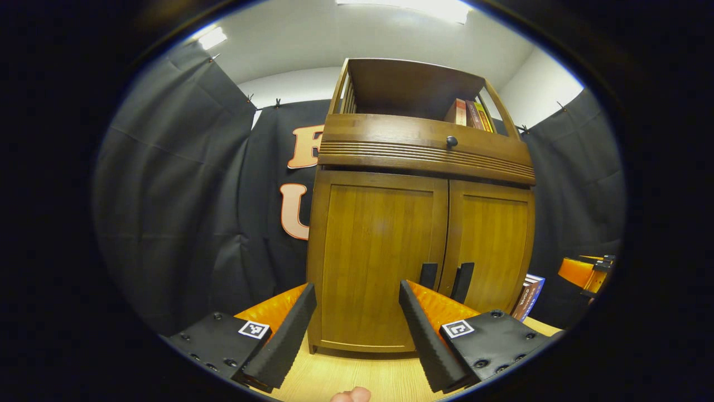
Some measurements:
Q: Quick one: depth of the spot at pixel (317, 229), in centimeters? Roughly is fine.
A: About 36 centimeters.
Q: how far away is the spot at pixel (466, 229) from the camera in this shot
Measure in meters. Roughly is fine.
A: About 0.32 meters.
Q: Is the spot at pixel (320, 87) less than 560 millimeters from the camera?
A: No.
